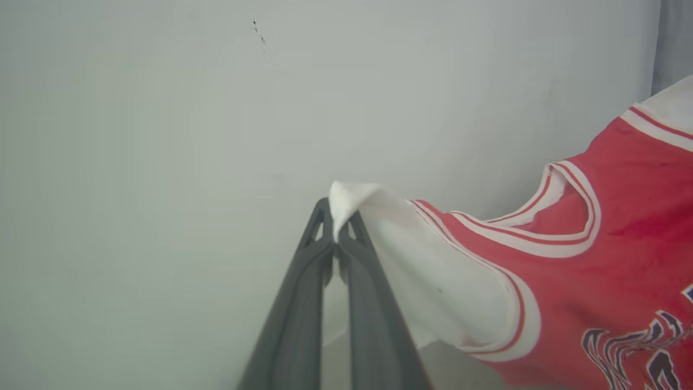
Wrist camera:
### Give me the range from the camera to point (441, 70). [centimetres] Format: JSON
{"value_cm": 48.7}

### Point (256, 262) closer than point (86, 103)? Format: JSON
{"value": false}

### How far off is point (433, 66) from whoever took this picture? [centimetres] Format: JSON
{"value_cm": 48.2}

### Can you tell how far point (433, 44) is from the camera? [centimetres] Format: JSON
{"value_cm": 47.2}

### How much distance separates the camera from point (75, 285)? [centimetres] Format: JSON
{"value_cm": 47.2}

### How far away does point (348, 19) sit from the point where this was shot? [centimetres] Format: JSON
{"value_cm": 43.2}

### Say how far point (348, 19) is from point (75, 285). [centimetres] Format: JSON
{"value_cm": 69.5}

